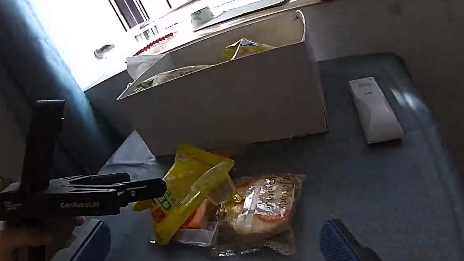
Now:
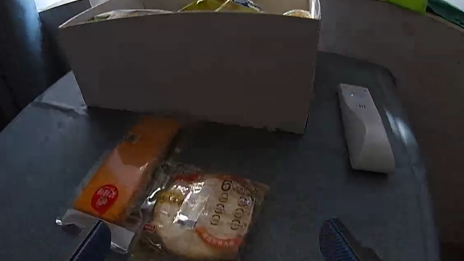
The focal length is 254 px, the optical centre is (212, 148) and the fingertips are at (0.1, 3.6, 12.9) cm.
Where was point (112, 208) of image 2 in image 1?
[194, 219]
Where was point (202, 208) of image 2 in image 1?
[257, 200]
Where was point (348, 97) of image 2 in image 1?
[356, 90]
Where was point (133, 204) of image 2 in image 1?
[210, 213]
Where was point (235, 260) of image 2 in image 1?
[288, 229]
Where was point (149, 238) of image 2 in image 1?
[224, 231]
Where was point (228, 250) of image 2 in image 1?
[281, 221]
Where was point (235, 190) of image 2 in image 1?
[279, 182]
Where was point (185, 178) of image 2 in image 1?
[242, 185]
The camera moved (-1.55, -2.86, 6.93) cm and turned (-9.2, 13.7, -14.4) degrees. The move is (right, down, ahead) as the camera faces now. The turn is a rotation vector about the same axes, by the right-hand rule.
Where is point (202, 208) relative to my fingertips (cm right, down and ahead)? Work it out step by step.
Match in image 1: (257, 200)
Lens distortion: small
Corrected for the turn = (257, 200) rotated by (9.2, -13.7, 14.4) degrees = (187, 160)
Shift in y = 160 - 208 = -48 px
Pixels from centre = 160 - 148 = 12 px
Depth = (focal length × move down - pixels from centre × move ahead) / shift = (254 × (-2.86) - 12 × 6.93) / (-48) = (-726.44 - 83.16) / (-48) = -809.6 / (-48) = 16.9 cm
Right of the camera = (x - centre x) × depth / focal length = (202 - 212) × 16.9 / 254 = -0.7 cm
Down from the camera = (y - centre y) × depth / focal length = (208 - 148) × 16.9 / 254 = 4.0 cm
Offset = (right, down, depth) - fingertips = (-0.7, 4.0, 16.9) - (0.1, 3.6, 12.9) = (-0.8, 0.4, 4.0) cm
Between the fingers? no
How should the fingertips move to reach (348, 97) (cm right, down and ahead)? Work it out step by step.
Match in image 1: (356, 90)
Lens distortion: too large to triangulate
Depth by eye ≈ 26.5 cm
Right of the camera ≈ 16.0 cm
Down from the camera ≈ -6.0 cm
Offset = (right, down, depth) - fingertips = (16.0, -6.0, 26.5) - (0.1, 3.6, 12.9) = (15.9, -9.6, 13.6) cm
Between the fingers? no
